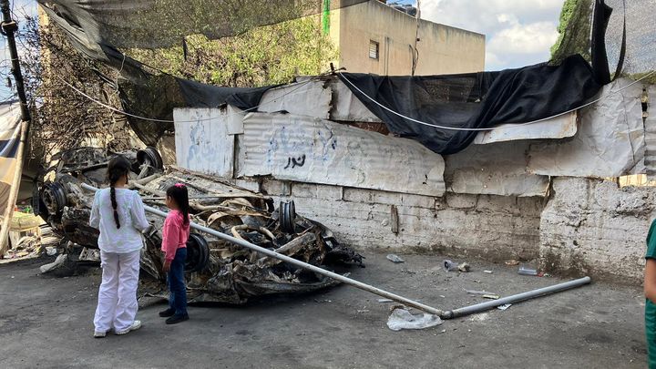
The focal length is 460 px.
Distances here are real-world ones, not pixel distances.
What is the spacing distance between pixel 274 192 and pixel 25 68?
19.0ft

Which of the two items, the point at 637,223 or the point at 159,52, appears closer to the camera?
the point at 637,223

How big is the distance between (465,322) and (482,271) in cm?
198

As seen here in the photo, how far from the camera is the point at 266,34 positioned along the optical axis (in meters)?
12.1

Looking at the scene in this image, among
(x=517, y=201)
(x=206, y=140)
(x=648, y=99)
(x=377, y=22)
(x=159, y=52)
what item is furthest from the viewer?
(x=377, y=22)

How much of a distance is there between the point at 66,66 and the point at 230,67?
367cm

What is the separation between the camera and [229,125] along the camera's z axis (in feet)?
28.7

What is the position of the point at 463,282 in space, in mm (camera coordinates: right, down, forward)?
(1769, 1286, 5984)

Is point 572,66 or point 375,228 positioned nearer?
point 572,66

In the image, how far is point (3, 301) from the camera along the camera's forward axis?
564 centimetres

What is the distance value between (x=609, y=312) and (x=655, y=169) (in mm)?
1753

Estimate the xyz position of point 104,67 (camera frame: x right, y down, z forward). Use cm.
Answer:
(-473, -247, 968)

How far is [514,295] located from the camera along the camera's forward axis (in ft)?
17.2

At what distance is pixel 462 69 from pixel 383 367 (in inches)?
832

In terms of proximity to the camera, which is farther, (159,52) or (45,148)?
(159,52)

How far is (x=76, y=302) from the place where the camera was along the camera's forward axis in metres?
5.49

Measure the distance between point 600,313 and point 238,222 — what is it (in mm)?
4204

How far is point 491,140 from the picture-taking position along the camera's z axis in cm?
590

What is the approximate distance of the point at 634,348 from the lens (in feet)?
13.1

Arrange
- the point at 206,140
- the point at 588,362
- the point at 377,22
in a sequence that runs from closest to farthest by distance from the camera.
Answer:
the point at 588,362, the point at 206,140, the point at 377,22

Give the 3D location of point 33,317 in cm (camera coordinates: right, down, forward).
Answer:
(-323, 146, 502)

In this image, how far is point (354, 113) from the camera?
7.46 metres

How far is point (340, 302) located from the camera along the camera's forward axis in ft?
17.5
